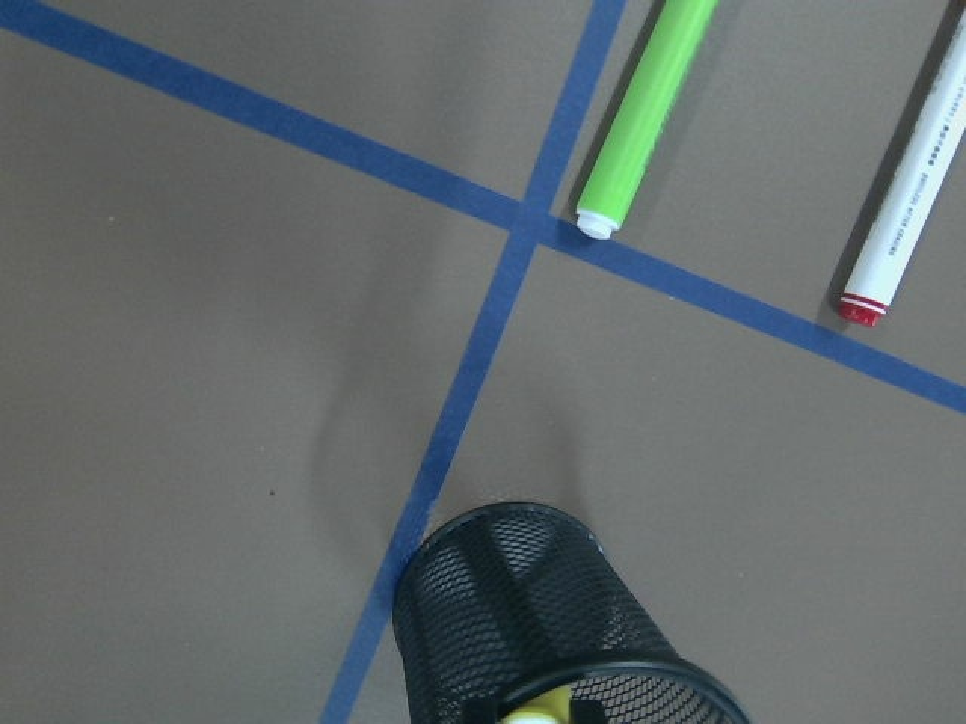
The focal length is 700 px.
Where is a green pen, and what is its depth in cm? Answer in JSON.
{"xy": [606, 199], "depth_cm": 22.0}
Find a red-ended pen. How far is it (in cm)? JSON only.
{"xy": [873, 282], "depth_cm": 24.6}
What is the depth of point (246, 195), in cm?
21.0
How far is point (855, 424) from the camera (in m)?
0.274
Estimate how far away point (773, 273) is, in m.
0.251
